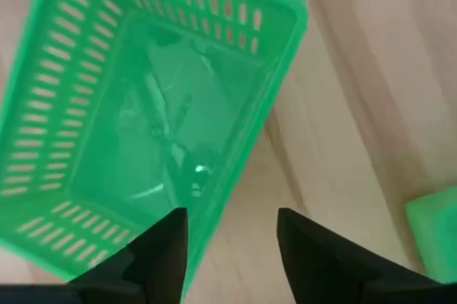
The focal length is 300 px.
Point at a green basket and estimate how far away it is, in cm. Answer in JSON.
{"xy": [148, 75], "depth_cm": 18.4}
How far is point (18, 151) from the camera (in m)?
0.154
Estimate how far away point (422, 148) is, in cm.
16.7
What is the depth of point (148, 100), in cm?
18.6
